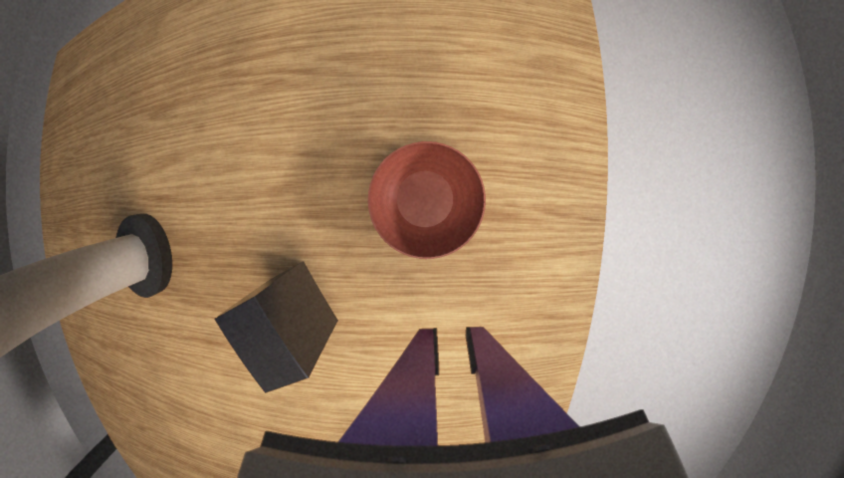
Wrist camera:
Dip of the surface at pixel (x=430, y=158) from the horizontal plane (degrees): 53
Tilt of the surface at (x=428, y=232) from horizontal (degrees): 45
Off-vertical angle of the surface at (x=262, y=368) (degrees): 90
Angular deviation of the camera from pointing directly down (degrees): 10
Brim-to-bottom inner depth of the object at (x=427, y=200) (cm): 3
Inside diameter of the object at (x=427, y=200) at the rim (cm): 8
